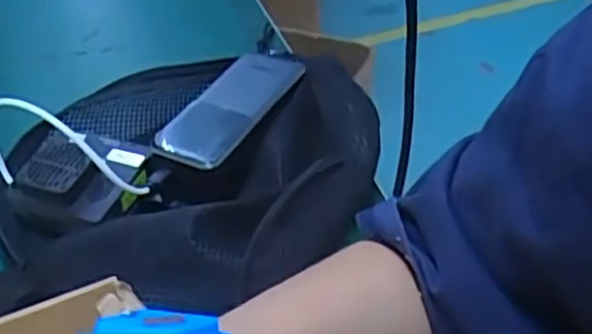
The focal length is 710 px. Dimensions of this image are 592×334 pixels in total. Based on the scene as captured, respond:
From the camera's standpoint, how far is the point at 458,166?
0.32 meters

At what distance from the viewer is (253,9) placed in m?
0.67

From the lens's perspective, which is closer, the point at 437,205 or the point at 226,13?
the point at 437,205

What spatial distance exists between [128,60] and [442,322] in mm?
426

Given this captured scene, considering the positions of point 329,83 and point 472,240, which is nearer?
point 472,240

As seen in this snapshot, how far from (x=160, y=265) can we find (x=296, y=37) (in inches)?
30.39

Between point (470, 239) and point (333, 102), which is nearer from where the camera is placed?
point (470, 239)

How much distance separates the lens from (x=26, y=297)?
40.7 cm

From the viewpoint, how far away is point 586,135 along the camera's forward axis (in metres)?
0.26

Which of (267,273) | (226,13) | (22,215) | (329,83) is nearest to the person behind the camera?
(267,273)

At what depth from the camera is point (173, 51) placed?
67.1cm

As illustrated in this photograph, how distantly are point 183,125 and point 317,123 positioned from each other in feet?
0.32

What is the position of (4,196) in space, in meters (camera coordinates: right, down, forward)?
(-0.192, 0.019, 0.453)

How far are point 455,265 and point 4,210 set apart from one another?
30.1 centimetres

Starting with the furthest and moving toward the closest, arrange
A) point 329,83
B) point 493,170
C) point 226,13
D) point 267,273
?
point 226,13 > point 329,83 > point 267,273 > point 493,170

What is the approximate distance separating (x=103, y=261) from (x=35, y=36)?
347 millimetres

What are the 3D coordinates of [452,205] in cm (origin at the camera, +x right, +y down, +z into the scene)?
(6.6, 1.7, 30.8)

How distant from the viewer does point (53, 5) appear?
0.71 metres

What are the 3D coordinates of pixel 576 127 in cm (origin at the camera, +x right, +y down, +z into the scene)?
(9.9, -1.4, 26.3)

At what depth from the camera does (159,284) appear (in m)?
0.40

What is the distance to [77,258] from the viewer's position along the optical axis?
414mm

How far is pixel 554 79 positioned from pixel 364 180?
20.8 cm

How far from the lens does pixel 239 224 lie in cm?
41.1
